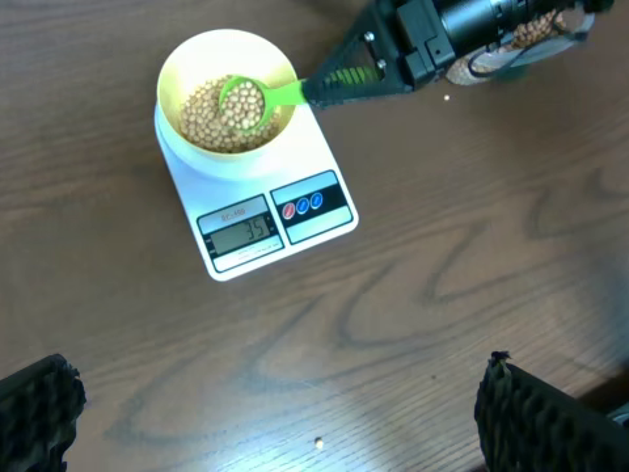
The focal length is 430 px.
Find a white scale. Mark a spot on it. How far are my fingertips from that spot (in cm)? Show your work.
Where the fingertips would meet: at (279, 387), depth: about 9.5 cm
White scale: at (264, 214), depth: about 39.8 cm
Ahead = object depth - fingertip depth = 39.8 - 9.5 = 30.3 cm
Right of the fingertips: about -1.8 cm
Down from the fingertips: about -5.4 cm
Total distance = sqrt(ahead^2 + right^2 + down^2) = sqrt(30.3^2 + (-1.8)^2 + (-5.4)^2) = 30.8 cm
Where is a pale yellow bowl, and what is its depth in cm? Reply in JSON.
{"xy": [220, 53], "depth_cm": 38.0}
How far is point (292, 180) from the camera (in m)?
0.41
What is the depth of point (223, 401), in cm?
37.0
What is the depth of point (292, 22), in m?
0.48
